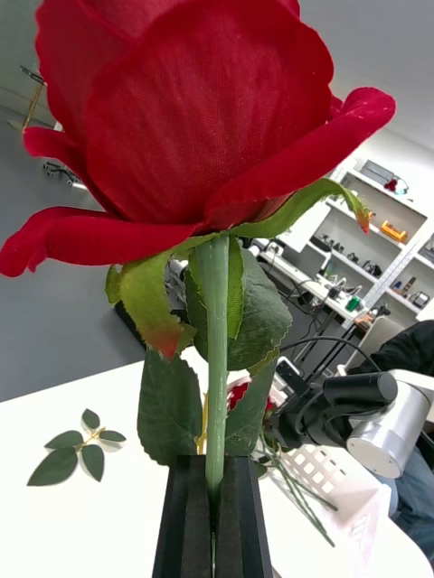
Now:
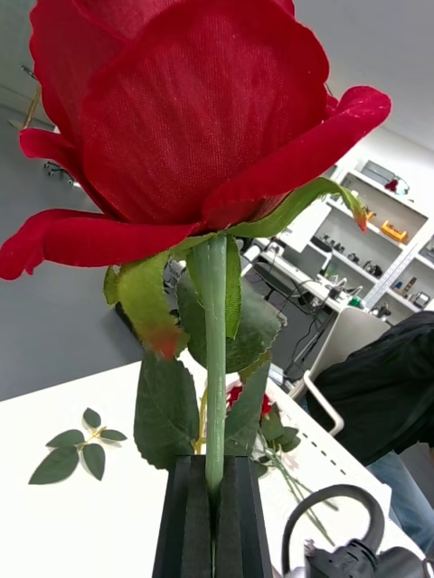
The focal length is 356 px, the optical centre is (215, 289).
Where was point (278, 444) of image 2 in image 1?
[278, 444]
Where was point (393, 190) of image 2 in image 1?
[393, 189]
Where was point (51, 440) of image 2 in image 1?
[50, 441]
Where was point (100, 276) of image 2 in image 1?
[102, 275]
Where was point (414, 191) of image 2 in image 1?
[413, 190]
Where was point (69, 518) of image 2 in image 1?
[68, 520]
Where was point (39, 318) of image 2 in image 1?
[38, 318]
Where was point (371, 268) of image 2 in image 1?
[370, 268]
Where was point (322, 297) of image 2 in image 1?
[321, 297]
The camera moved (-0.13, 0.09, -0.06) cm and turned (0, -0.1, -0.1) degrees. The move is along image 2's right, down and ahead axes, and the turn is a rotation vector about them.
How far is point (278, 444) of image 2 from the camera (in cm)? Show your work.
In image 1: (278, 444)
Lens distortion: small
Corrected for the turn = (278, 444) rotated by (0, 0.1, 0.1) degrees = (278, 444)
Shift in x = 278 - 278 = 0 px, too small to triangulate
Depth ≈ 71.2 cm
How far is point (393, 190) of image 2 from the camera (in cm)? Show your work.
In image 1: (393, 189)
Lens distortion: small
Corrected for the turn = (393, 189) rotated by (0, 0.1, 0.1) degrees = (394, 189)
Shift in x = 394 - 393 = 1 px, too small to triangulate
Depth ≈ 488.5 cm
